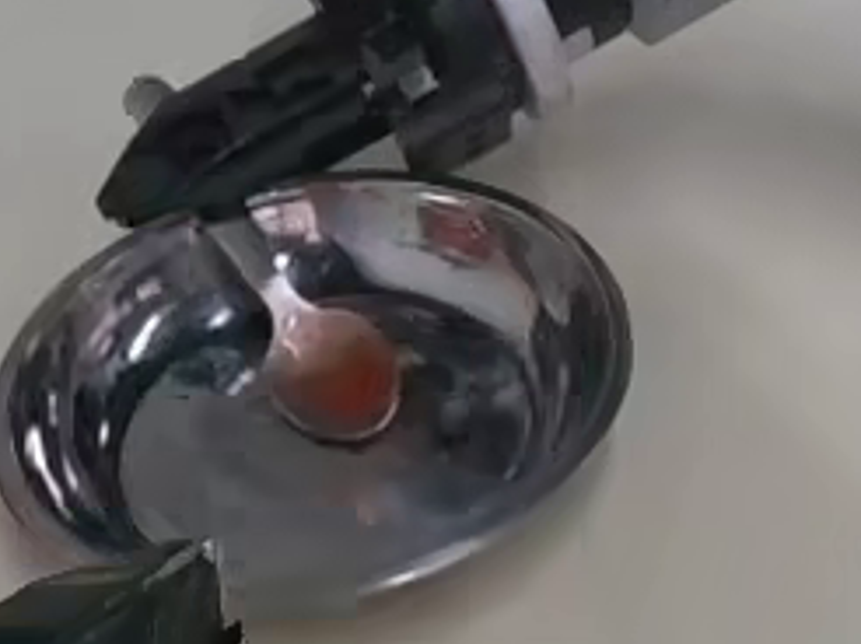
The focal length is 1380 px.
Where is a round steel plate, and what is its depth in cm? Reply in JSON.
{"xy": [495, 295], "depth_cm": 32.9}
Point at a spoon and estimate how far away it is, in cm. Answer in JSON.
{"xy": [323, 355], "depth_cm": 32.0}
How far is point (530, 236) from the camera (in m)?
0.325
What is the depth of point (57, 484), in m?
0.286
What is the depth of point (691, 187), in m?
0.387
